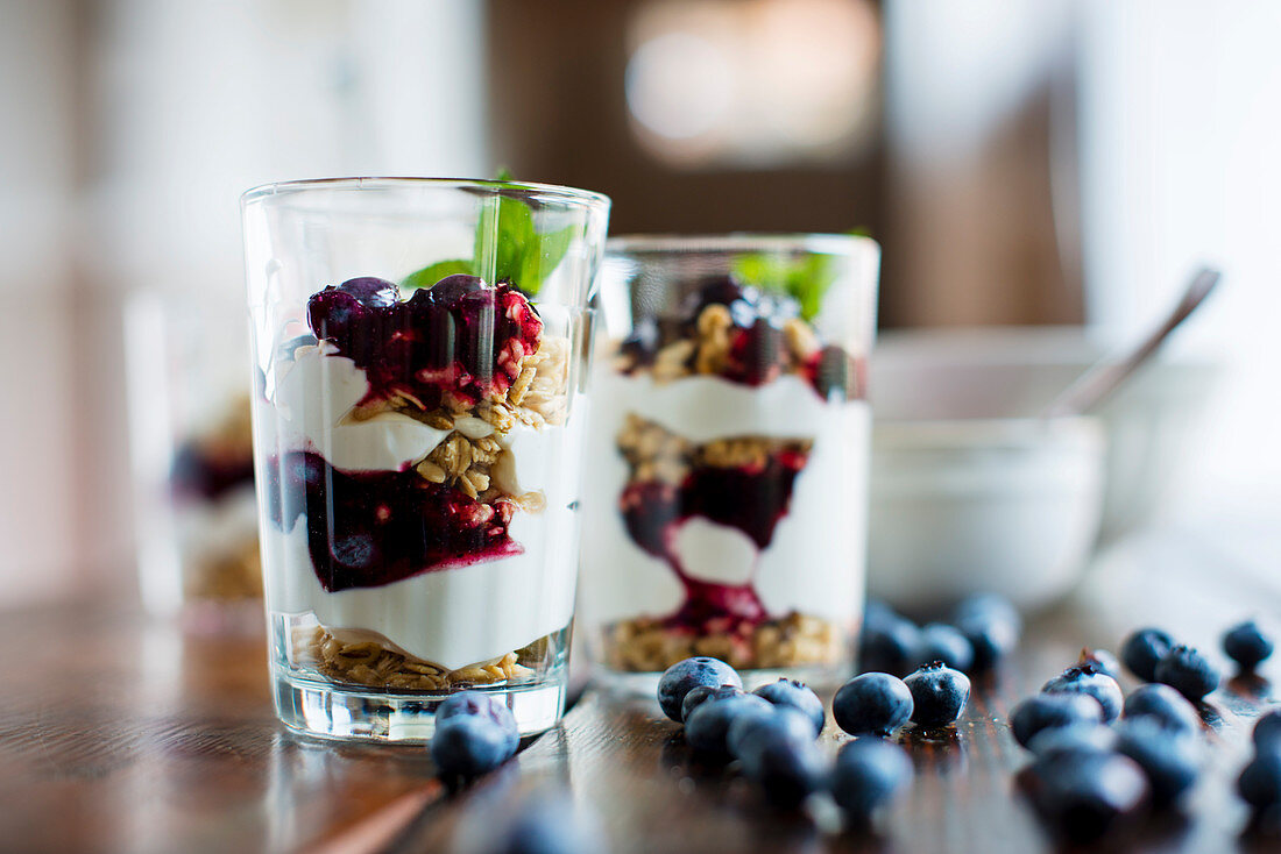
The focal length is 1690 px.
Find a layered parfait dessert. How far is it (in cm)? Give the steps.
Location: (726, 485)
Opposite edges: (721, 659), (733, 275)
Apparent size = sqrt((733 - 721)^2 + (659 - 275)^2) = 384 px
True size: about 8.7 cm
Distance from the camera = focal length * true size / apparent size = 1690 * 8.7 / 384 = 38.3 cm
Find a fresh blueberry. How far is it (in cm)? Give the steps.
Location: (1089, 792)
Opposite edges: (1037, 794), (1147, 791)
Apparent size = sqrt((1147 - 1037)^2 + (794 - 791)^2) = 110 px
True size: about 1.8 cm
Distance from the camera = focal length * true size / apparent size = 1690 * 1.8 / 110 = 27.7 cm
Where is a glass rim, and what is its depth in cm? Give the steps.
Location: (430, 180)
Opposite edges: (245, 191), (611, 201)
Apparent size = sqrt((611 - 245)^2 + (201 - 191)^2) = 366 px
True size: about 7.2 cm
Distance from the camera = focal length * true size / apparent size = 1690 * 7.2 / 366 = 33.2 cm
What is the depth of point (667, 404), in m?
0.378
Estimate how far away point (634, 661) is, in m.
0.387
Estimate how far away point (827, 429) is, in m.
0.388
